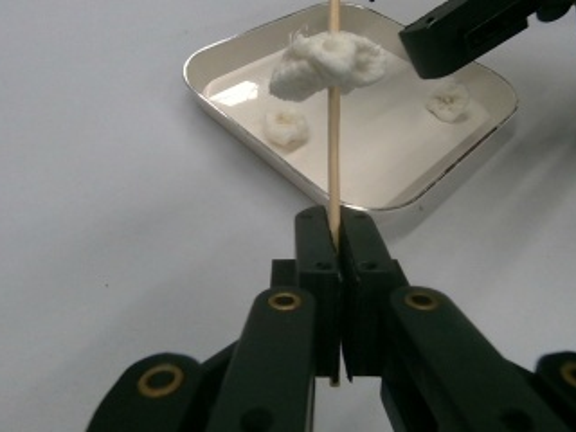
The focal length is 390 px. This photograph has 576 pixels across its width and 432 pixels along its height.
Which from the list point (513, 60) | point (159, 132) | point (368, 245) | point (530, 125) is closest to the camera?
point (368, 245)

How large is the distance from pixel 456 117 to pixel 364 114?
0.172 feet

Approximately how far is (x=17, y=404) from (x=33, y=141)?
0.130 meters

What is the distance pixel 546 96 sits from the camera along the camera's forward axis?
0.835ft

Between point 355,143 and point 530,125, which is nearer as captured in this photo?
point 355,143

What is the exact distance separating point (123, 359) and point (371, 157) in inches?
5.77

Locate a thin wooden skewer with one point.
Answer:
[333,153]

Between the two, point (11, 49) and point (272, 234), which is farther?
point (11, 49)

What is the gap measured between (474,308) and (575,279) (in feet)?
0.171

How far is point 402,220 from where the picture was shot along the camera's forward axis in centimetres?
18.3

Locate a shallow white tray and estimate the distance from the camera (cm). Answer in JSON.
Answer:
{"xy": [395, 143], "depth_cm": 21.3}

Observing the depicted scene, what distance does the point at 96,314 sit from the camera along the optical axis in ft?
0.479

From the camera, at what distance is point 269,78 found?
24.2 centimetres

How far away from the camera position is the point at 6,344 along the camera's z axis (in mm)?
137

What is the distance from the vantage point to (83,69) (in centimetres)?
23.9

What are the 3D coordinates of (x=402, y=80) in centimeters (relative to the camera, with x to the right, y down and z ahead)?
(7.3, -8.7, 24.9)

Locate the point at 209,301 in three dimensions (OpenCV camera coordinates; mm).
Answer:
(-30, 33, 152)

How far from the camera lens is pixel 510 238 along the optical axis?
0.592 feet

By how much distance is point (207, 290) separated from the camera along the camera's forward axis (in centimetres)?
15.5
